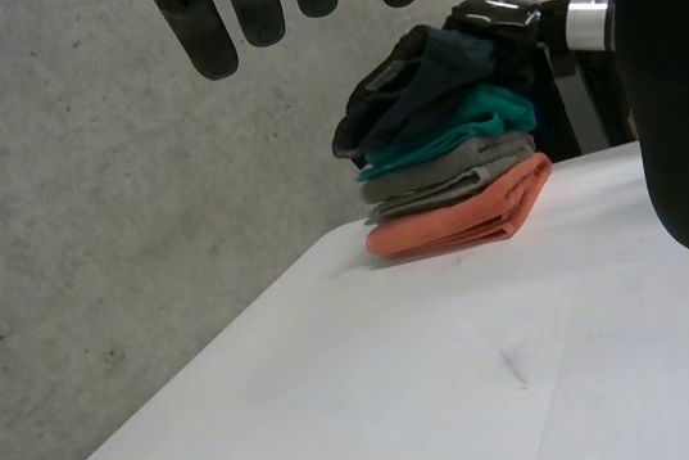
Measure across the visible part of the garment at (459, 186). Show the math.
Actual size ≈ 20.0 cm
Edges: (372, 220), (517, 164)
Size in pixels = sqrt((517 - 372)^2 + (220 - 164)^2) = 155 px
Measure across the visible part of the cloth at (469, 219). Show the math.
Actual size ≈ 22.0 cm
Edges: (385, 257), (542, 187)
Size in pixels = sqrt((542 - 385)^2 + (257 - 187)^2) = 172 px
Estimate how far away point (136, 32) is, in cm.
75.0
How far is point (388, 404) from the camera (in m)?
0.407
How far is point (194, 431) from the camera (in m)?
0.510
